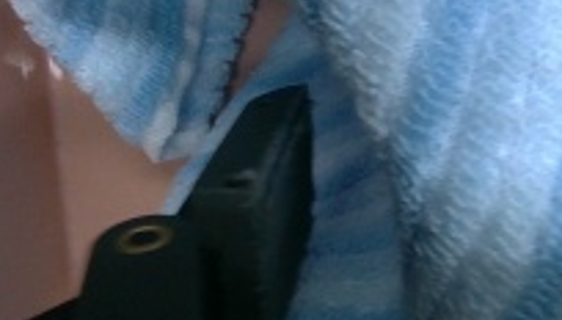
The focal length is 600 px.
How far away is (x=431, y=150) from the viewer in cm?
6.9

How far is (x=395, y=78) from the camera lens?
0.07 metres

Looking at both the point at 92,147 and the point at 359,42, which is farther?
the point at 92,147

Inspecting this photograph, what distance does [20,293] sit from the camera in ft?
0.48

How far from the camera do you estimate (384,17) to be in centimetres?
6.9

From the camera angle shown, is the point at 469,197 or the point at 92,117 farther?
the point at 92,117

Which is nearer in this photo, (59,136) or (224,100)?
(224,100)

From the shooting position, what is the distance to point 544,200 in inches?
2.60

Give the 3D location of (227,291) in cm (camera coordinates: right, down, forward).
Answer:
(-0.6, 1.5, 7.3)

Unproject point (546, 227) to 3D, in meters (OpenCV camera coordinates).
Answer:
(0.031, 0.008, 0.066)

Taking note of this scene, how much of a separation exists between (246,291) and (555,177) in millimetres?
38

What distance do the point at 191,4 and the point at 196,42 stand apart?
1.3 centimetres

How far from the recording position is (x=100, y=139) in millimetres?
177

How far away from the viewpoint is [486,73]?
6.7 centimetres

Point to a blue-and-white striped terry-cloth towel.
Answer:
[461,40]

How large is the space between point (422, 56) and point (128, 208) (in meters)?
0.12

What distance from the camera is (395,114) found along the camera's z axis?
7.0cm
